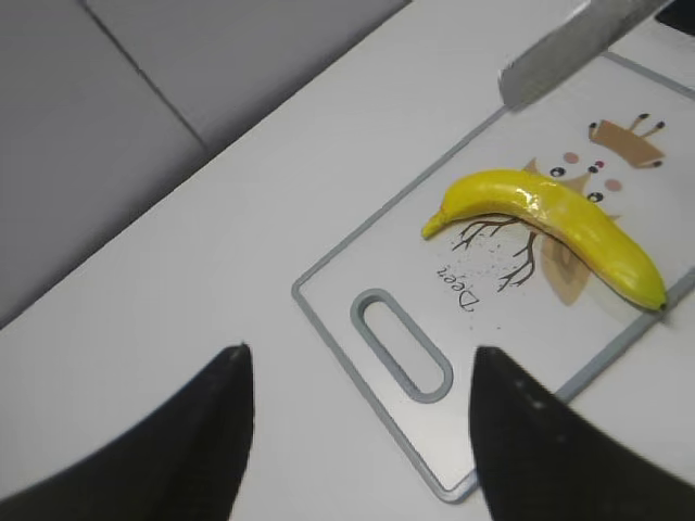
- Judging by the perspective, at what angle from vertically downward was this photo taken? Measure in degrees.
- ~35 degrees.
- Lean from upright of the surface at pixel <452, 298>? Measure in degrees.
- ~89 degrees.
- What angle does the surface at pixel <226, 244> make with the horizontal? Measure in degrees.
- ~0 degrees.
